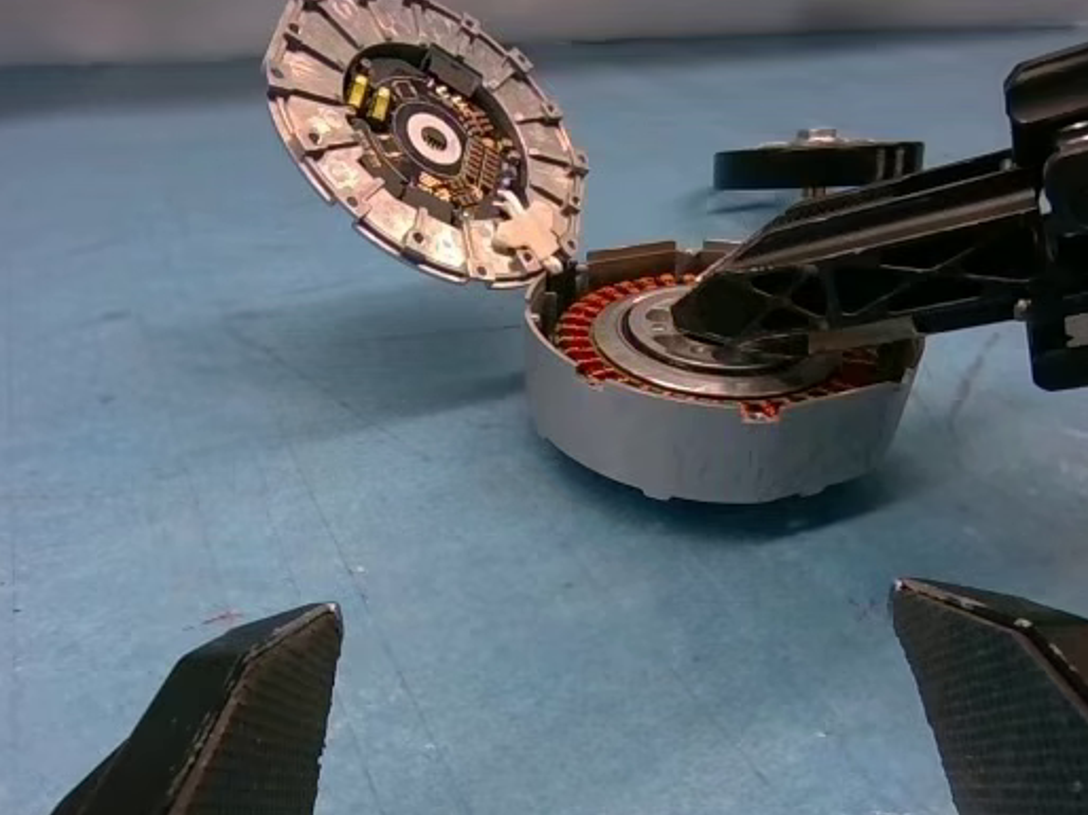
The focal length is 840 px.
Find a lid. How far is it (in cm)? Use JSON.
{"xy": [418, 121], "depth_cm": 21.4}
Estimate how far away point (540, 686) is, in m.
0.155
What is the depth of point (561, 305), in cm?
22.3
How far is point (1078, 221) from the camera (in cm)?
13.8
